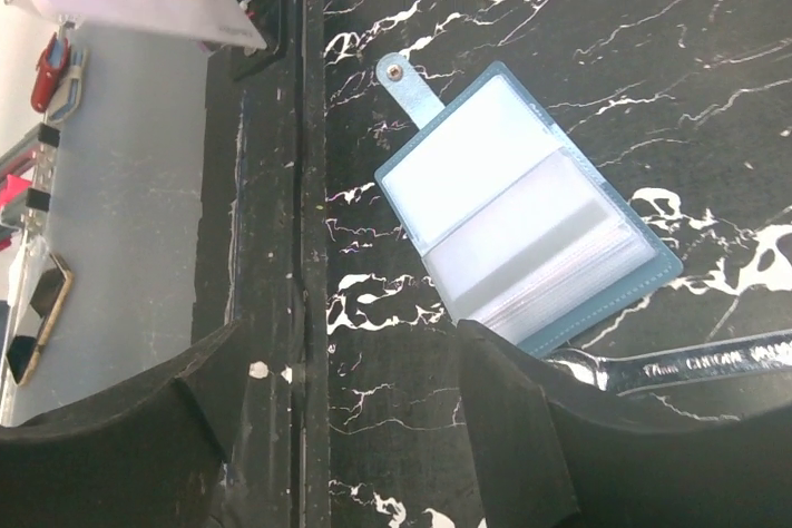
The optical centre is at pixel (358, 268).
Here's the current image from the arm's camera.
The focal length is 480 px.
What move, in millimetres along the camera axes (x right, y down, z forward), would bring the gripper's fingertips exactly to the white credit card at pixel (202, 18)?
(-48, -98, 2)
